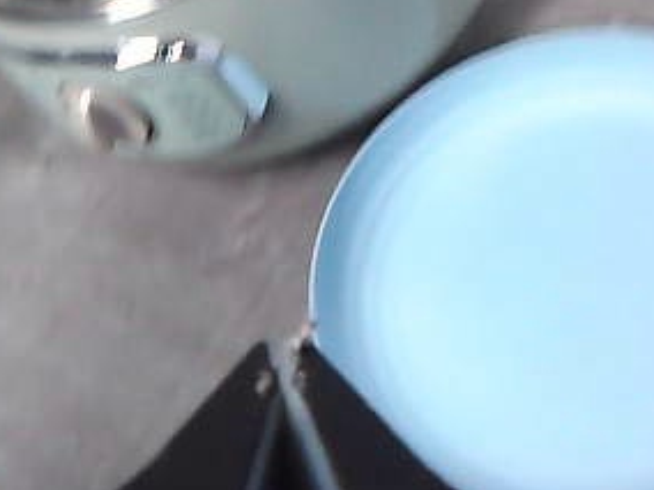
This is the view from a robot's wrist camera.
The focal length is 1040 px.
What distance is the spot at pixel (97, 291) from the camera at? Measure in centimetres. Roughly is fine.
49cm.
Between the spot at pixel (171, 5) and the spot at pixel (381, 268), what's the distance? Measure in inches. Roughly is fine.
6in.
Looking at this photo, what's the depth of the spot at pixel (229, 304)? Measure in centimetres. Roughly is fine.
46cm.
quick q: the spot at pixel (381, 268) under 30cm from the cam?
No.
